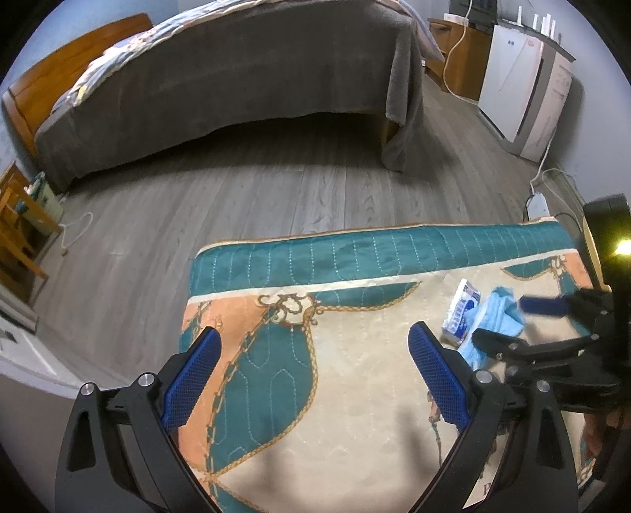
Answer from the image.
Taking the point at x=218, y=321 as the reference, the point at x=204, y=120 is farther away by 39.9 centimetres.
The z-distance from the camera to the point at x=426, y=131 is 74.3 centimetres.
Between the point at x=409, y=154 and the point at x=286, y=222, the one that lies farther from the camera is the point at x=409, y=154.
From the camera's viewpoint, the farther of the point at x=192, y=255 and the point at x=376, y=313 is the point at x=192, y=255.
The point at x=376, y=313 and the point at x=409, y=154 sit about 64.7 centimetres from each other.
